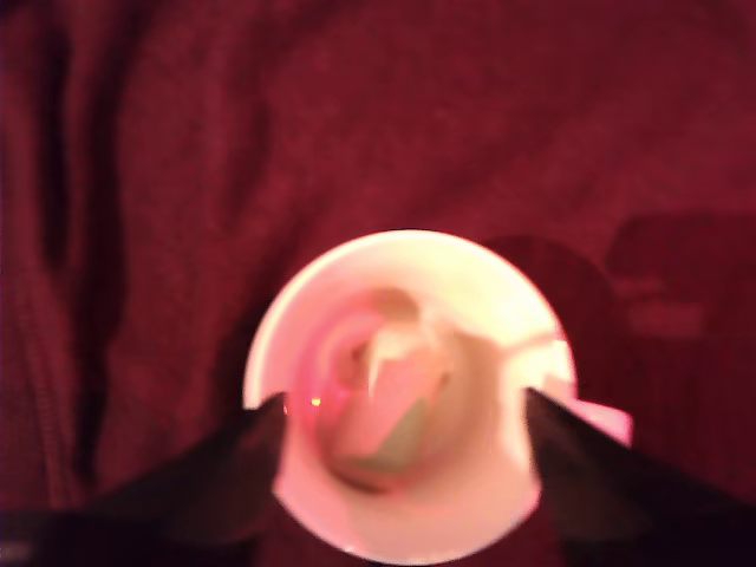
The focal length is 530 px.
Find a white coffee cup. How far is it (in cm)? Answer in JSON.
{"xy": [476, 496], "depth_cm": 14.4}
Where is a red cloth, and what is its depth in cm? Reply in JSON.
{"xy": [197, 144], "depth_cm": 21.7}
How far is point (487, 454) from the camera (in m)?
0.158
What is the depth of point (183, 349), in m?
0.202
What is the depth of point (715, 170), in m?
0.235
